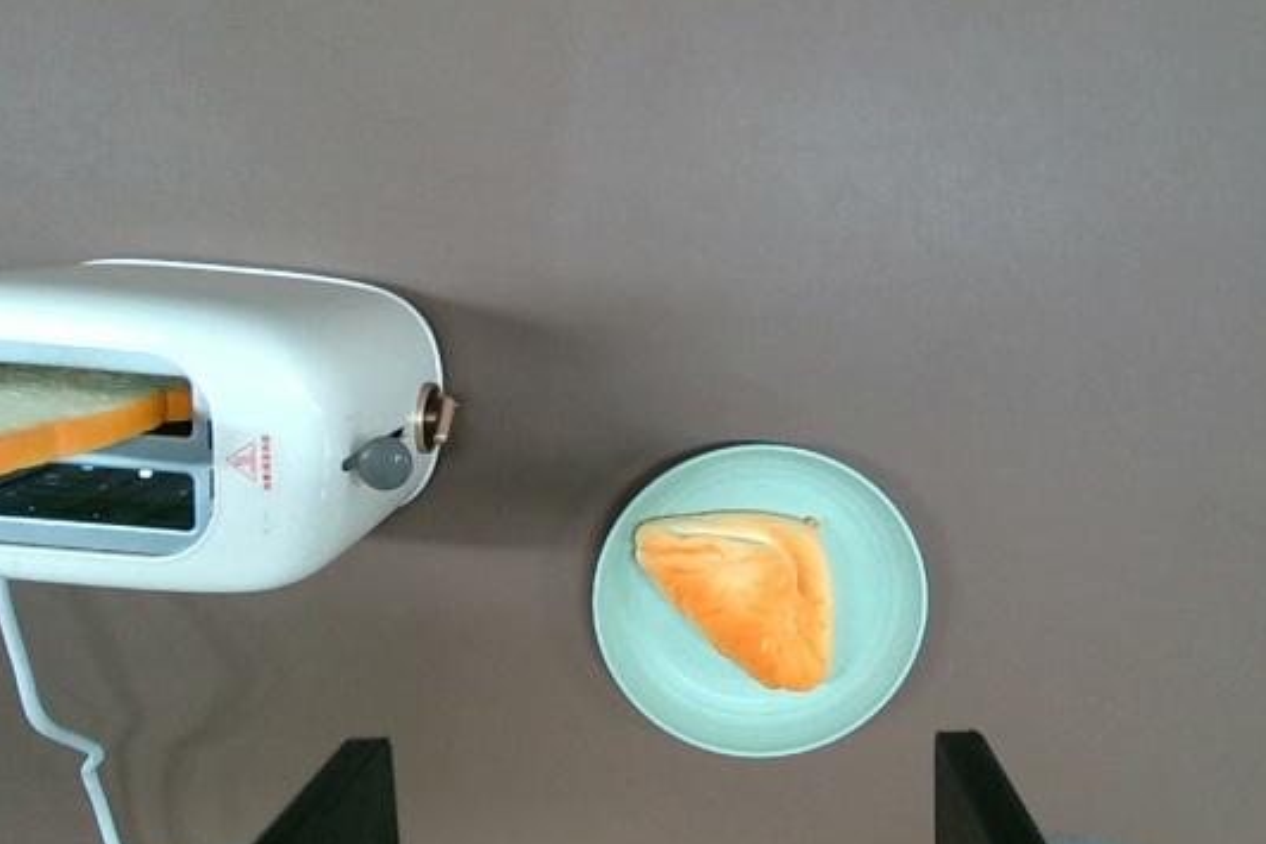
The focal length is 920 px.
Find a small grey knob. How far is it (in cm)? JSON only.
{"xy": [384, 464], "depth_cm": 40.1}
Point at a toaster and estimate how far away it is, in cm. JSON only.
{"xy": [317, 429], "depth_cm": 38.7}
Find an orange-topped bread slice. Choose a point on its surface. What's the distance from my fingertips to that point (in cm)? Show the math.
Where the fingertips would meet: at (673, 727), depth ≈ 15.5 cm
Orange-topped bread slice: at (746, 571), depth ≈ 52.3 cm
Ahead = object depth − fingertip depth = 52.3 − 15.5 = 36.8 cm
Right of the fingertips ≈ 1.8 cm
Down from the fingertips ≈ 3.7 cm
Straight-line distance = √(ahead² + right² + down²) = √(36.8² + 1.8² + 3.7²) = 37.0 cm
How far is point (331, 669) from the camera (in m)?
0.58
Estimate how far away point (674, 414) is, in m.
0.55
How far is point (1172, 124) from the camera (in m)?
0.52
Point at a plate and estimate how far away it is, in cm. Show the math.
Position in the image: (669, 674)
Edge pixels: (593, 601), (926, 601)
Span in the image = 926 − 593 = 333 px
Physical span ≈ 20.3 cm
Depth = focal length × physical span / span in the image = 920 × 20.3 / 333 = 56.1 cm
